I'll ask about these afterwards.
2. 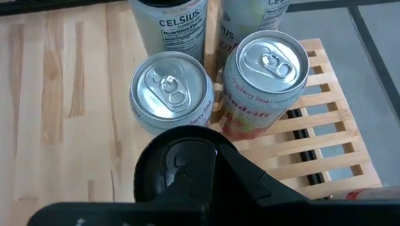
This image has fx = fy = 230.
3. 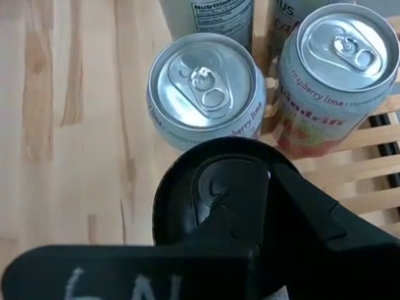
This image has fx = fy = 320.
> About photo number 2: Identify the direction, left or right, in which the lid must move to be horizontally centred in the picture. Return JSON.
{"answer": "left"}
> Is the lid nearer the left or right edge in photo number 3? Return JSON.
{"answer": "right"}
